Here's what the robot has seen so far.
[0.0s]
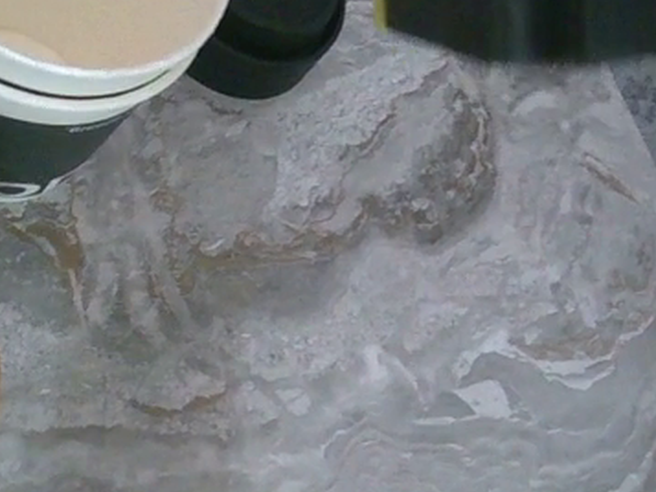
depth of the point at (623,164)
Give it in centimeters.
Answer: 48.2
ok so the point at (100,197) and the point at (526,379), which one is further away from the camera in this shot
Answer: point at (526,379)
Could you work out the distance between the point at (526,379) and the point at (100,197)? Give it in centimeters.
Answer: 23.7
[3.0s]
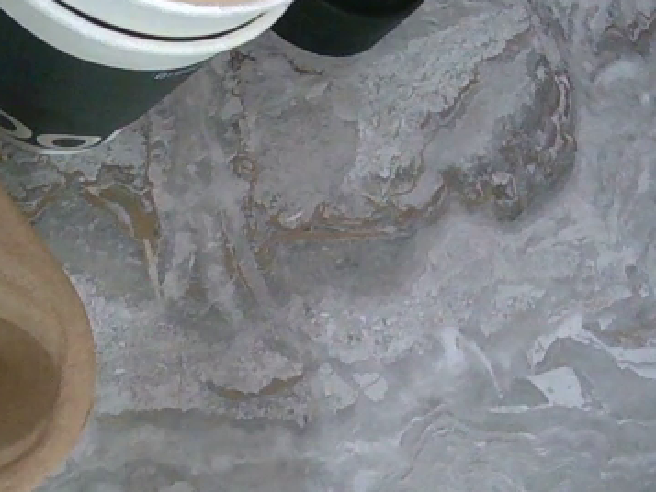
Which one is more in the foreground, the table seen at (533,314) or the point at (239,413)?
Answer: point at (239,413)
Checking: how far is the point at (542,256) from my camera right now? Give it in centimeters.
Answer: 36.4
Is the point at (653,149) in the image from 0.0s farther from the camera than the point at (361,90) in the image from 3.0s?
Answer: Yes.
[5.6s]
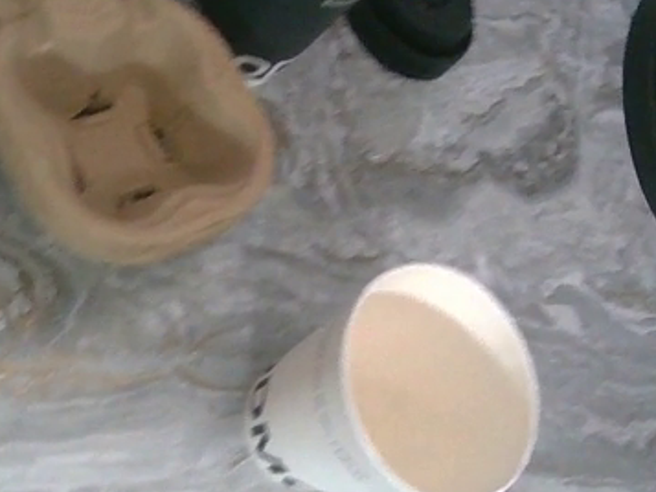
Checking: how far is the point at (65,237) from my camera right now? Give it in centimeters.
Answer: 26.3
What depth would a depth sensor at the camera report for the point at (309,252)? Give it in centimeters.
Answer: 38.0
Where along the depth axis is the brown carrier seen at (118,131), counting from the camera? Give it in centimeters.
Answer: 32.3
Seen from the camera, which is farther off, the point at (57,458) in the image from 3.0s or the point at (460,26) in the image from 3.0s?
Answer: point at (460,26) in the image from 3.0s
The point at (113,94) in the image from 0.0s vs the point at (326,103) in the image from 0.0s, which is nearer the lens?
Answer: point at (113,94) in the image from 0.0s
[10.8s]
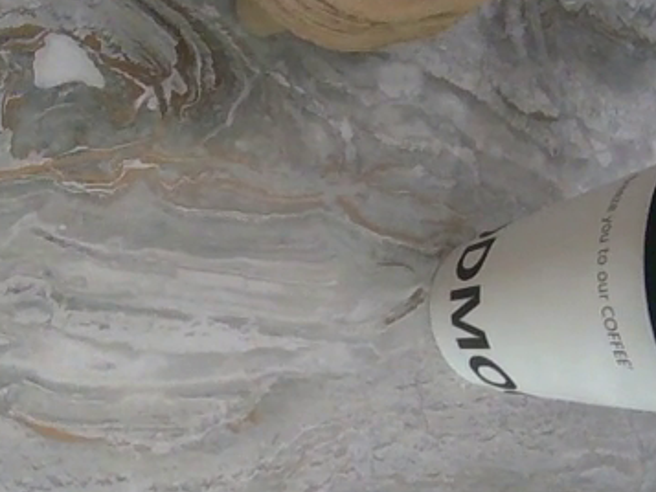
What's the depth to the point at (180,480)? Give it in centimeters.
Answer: 22.2
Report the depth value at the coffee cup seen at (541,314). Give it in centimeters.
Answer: 23.4
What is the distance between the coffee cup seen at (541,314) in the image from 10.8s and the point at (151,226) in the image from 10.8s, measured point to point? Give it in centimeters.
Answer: 12.8
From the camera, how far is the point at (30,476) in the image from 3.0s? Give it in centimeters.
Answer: 16.6
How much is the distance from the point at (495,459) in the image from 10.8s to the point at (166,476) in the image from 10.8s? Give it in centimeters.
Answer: 14.1
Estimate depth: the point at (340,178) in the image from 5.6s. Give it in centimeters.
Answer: 40.9
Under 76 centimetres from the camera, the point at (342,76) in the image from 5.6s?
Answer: Yes.
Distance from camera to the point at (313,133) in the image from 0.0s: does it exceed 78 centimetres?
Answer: No.
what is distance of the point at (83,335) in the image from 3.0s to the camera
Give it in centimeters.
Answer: 17.9
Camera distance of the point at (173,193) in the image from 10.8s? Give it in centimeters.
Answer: 23.7
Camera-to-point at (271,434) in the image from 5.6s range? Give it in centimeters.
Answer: 29.3
